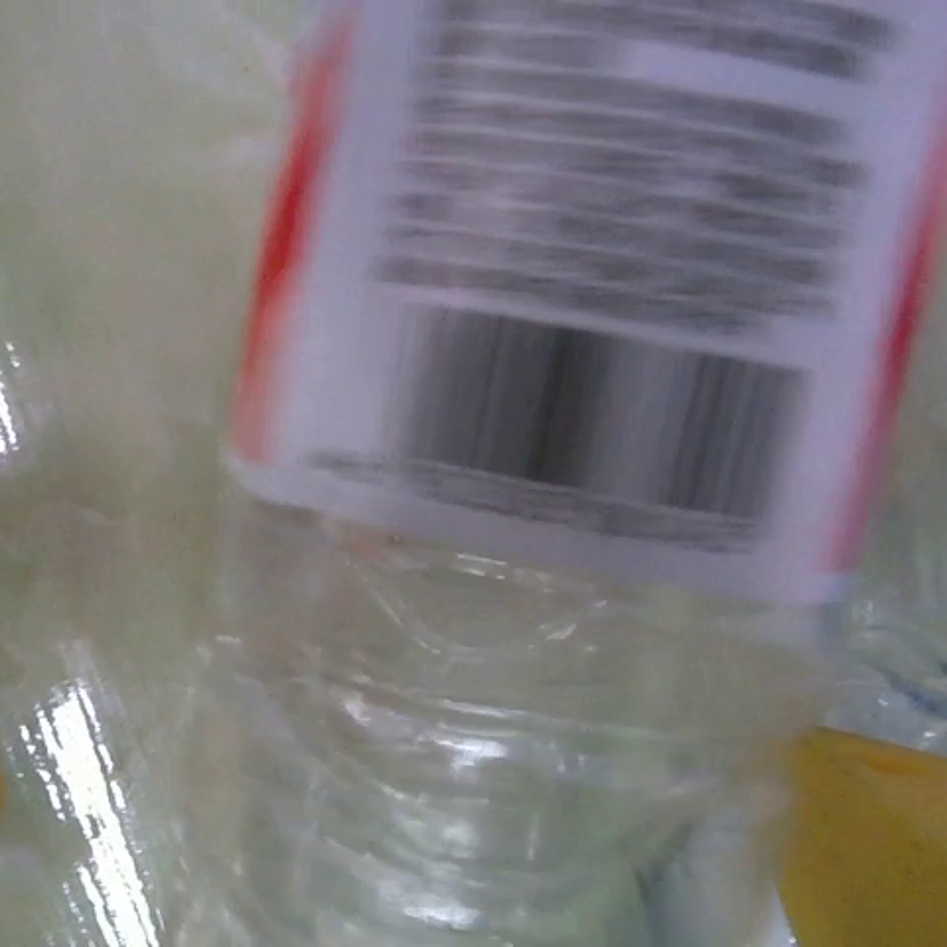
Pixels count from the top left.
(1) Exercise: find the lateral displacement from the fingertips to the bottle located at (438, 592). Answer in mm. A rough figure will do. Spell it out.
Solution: Right eleven millimetres
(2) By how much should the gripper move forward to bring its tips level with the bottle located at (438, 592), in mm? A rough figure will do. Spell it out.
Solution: Thirty-one millimetres
